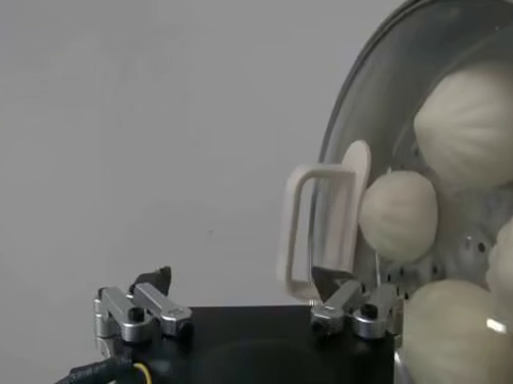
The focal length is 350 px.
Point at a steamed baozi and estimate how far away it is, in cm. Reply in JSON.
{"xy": [484, 114], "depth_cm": 19.8}
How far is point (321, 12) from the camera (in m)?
0.482
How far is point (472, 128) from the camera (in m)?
0.201
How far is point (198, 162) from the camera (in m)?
0.505
